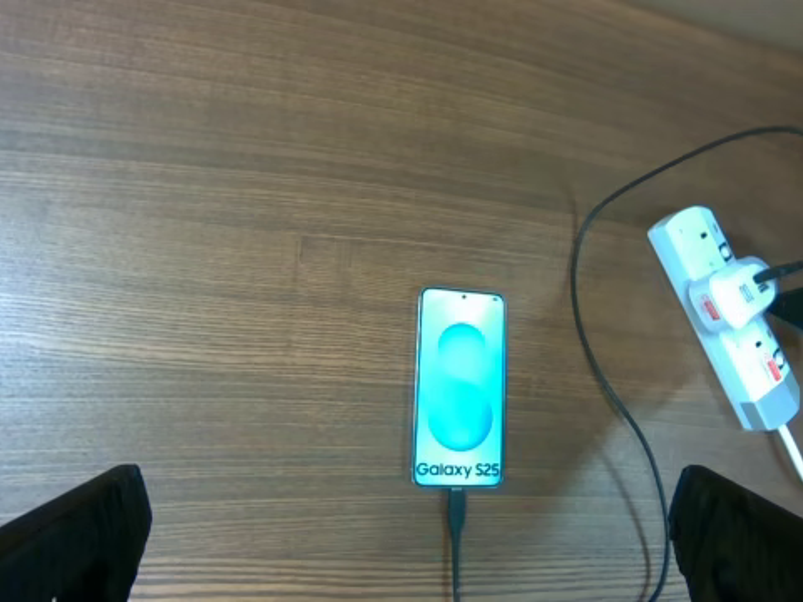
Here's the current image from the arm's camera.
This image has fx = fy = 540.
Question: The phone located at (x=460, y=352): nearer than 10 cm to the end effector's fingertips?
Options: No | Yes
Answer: No

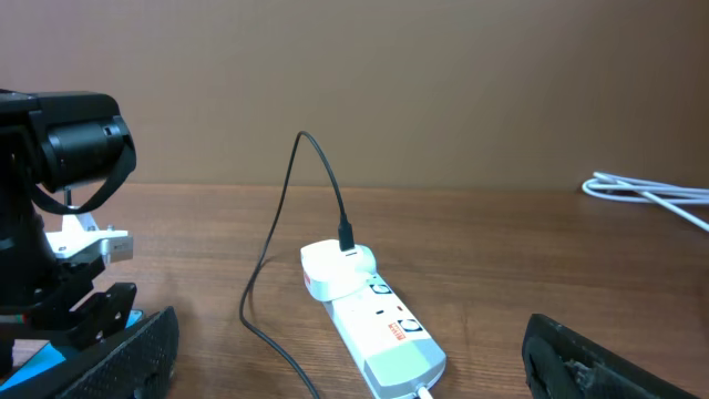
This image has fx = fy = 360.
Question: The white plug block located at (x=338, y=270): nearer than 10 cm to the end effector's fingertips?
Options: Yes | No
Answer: No

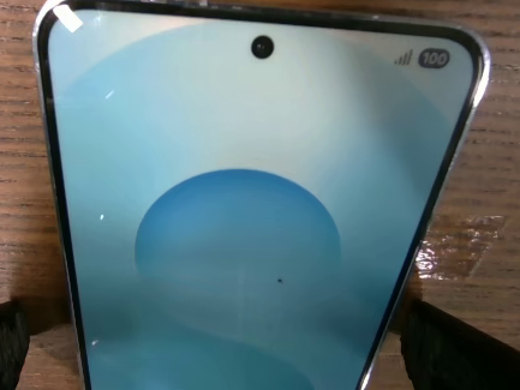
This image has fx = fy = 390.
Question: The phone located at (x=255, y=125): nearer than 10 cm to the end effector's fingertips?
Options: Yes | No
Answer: Yes

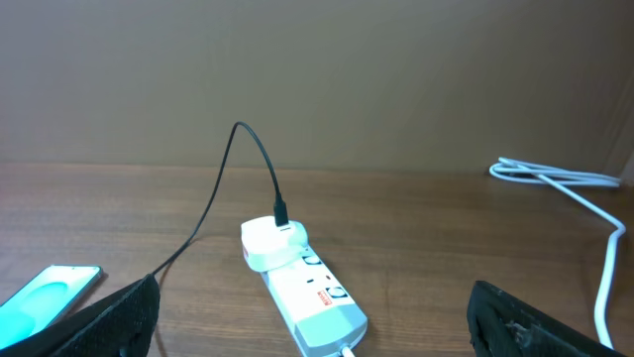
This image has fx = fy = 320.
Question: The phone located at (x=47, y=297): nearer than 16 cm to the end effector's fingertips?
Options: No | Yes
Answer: No

